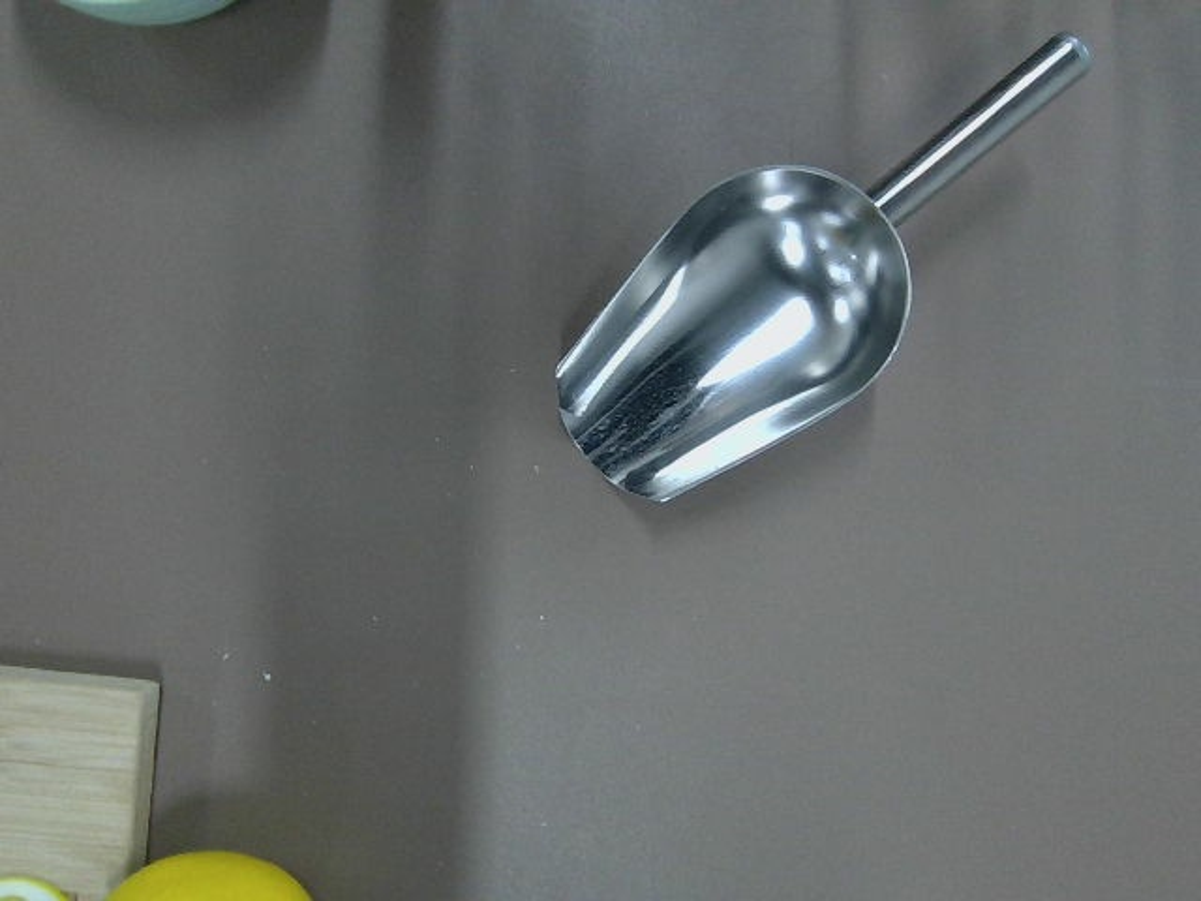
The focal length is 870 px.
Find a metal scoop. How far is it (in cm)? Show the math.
Location: (760, 314)
Edge pixels: (756, 171), (904, 320)
Apparent size = sqrt((904 - 756)^2 + (320 - 171)^2) = 210 px
Real size: about 8.1 cm
Distance = focal length * real size / apparent size = 870 * 8.1 / 210 = 33.6 cm
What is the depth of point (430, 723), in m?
0.368
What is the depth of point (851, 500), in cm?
37.1
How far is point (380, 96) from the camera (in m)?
0.374
